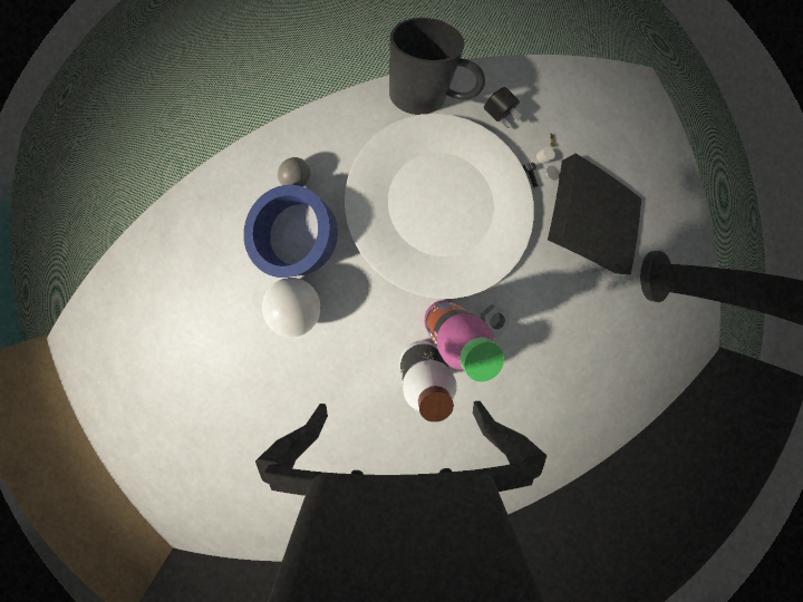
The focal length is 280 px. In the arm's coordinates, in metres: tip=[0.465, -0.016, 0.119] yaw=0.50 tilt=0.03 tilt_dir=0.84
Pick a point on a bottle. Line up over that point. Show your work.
Bottle: pixel (427, 381)
Spot straight below the gripper: (394, 336)
Error right in the picture: about 0.028 m
Error up in the picture: about -0.018 m
Picture right, in the arm's axes = (cos(yaw), sin(yaw)) = (cos(0.50), sin(0.50)) = (0.878, 0.479)
Picture up, in the arm's axes = (-sin(yaw), cos(yaw)) = (-0.479, 0.878)
Move = error right * picture right + error up * picture up = 0.028 * (0.878, 0.479) + (-0.018) * (-0.479, 0.878) = (0.033, -0.002) m
New position = tip + move = (0.465, -0.016) + (0.033, -0.002) = (0.498, -0.018) m
Distance to move = sqrt(0.033^2 + (-0.002)^2) = 0.033 m
Lined up already (within 0.02 m)? 0.033 >= 0.02, so no
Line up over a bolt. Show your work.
Bolt: pixel (531, 173)
Spot straight below the gripper: (394, 336)
Error right in the picture: about 0.179 m
Error up in the picture: about 0.208 m
Picture right, in the arm's axes = (cos(yaw), sin(yaw)) = (cos(0.50), sin(0.50)) = (0.878, 0.479)
Picture up, in the arm's axes = (-sin(yaw), cos(yaw)) = (-0.479, 0.878)
Move = error right * picture right + error up * picture up = 0.179 * (0.878, 0.479) + 0.208 * (-0.479, 0.878) = (0.058, 0.268) m
New position = tip + move = (0.465, -0.016) + (0.058, 0.268) = (0.523, 0.252) m
Distance to move = sqrt(0.058^2 + 0.268^2) = 0.274 m
Lined up already (within 0.02 m)? 0.274 >= 0.02, so no
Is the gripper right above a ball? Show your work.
Ball: pixel (291, 307)
Spot straight below the gripper: (394, 336)
Error right in the picture: about -0.103 m
Error up in the picture: about 0.047 m
Picture right, in the arm's axes = (cos(yaw), sin(yaw)) = (cos(0.50), sin(0.50)) = (0.878, 0.479)
Picture up, in the arm's axes = (-sin(yaw), cos(yaw)) = (-0.479, 0.878)
Move = error right * picture right + error up * picture up = -0.103 * (0.878, 0.479) + 0.047 * (-0.479, 0.878) = (-0.113, -0.008) m
New position = tip + move = (0.465, -0.016) + (-0.113, -0.008) = (0.352, -0.024) m
Distance to move = sqrt((-0.113)^2 + (-0.008)^2) = 0.113 m
Lined up (within 0.02 m)? 0.113 >= 0.02, so no
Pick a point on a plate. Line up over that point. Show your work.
Plate: pixel (438, 206)
Spot straight below the gripper: (394, 336)
Error right in the picture: about 0.055 m
Error up in the picture: about 0.156 m
Picture right, in the arm's axes = (cos(yaw), sin(yaw)) = (cos(0.50), sin(0.50)) = (0.878, 0.479)
Picture up, in the arm's axes = (-sin(yaw), cos(yaw)) = (-0.479, 0.878)
Move = error right * picture right + error up * picture up = 0.055 * (0.878, 0.479) + 0.156 * (-0.479, 0.878) = (-0.026, 0.163) m
New position = tip + move = (0.465, -0.016) + (-0.026, 0.163) = (0.439, 0.147) m
Distance to move = sqrt((-0.026)^2 + 0.163^2) = 0.165 m
Lined up already (within 0.02 m)? 0.165 >= 0.02, so no
